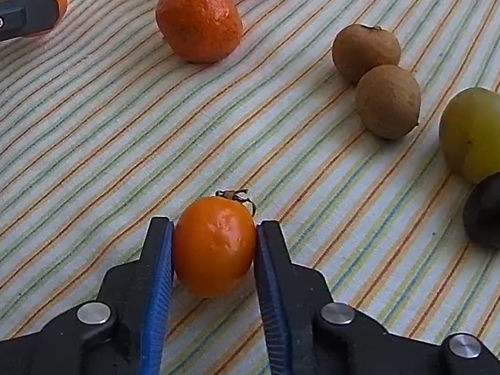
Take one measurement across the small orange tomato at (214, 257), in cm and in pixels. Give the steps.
True size ~ 2.9 cm
Endpoints: (212, 195), (216, 297)
Apparent size = sqrt((216 - 212)**2 + (297 - 195)**2) = 102 px
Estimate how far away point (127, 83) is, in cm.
18.7
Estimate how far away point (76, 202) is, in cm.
15.2
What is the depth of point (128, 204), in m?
0.15
